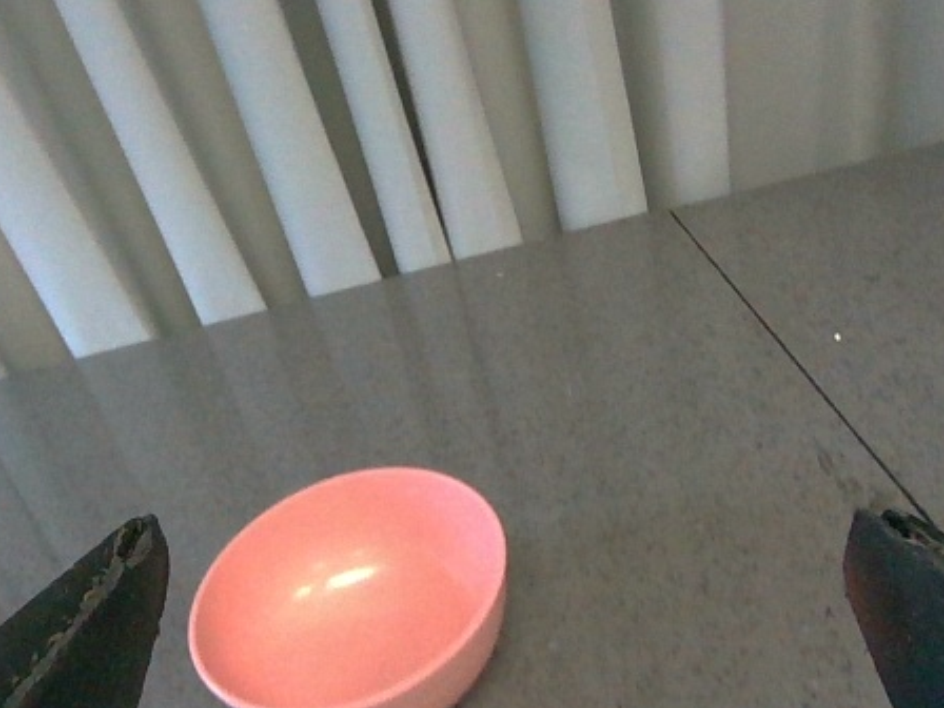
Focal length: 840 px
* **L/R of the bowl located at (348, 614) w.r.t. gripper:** left
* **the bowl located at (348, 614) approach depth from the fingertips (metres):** 0.200
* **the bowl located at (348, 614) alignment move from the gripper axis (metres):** left by 0.038, down by 0.235
